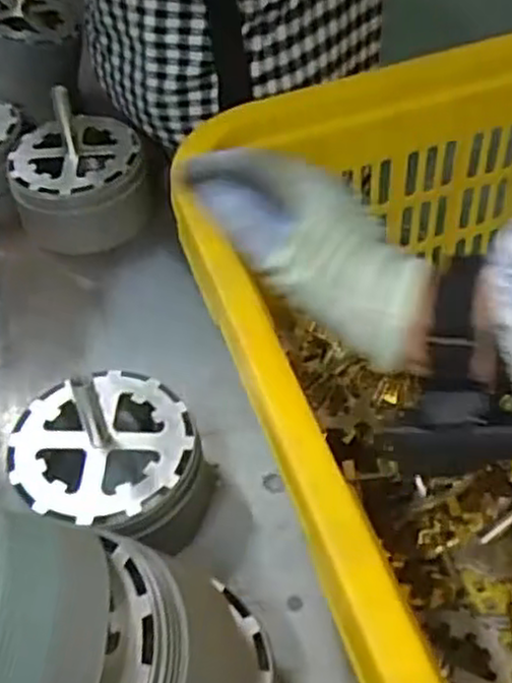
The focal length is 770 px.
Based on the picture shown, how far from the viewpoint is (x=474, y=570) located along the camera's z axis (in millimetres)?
772

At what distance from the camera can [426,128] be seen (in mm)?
704

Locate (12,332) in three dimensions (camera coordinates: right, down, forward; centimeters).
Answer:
(-22.4, -0.8, 69.6)

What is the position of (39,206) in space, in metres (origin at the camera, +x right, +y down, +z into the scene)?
(-0.208, -0.129, 0.729)

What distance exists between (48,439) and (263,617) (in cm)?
18.9

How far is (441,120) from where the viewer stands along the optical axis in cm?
70.1

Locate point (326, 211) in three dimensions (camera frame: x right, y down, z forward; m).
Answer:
(0.035, -0.064, 0.386)

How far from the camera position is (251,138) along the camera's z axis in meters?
0.667

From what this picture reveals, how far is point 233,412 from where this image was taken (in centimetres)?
63.7

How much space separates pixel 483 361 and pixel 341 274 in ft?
0.254

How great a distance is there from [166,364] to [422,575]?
0.325 meters

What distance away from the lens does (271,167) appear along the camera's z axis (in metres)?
0.396

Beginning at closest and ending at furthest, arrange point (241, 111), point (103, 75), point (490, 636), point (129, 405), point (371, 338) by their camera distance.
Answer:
point (371, 338) → point (129, 405) → point (241, 111) → point (490, 636) → point (103, 75)

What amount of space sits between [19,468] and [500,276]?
12.94 inches

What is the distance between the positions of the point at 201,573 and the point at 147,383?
140 mm

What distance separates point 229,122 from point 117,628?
0.443 m

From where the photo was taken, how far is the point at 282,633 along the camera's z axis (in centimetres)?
49.4

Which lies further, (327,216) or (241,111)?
(241,111)

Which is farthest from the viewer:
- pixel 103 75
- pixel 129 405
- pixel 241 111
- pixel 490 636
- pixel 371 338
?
pixel 103 75

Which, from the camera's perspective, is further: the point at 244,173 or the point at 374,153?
the point at 374,153

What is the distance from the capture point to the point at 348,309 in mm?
374

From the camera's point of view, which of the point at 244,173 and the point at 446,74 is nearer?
the point at 244,173

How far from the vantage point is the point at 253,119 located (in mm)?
659
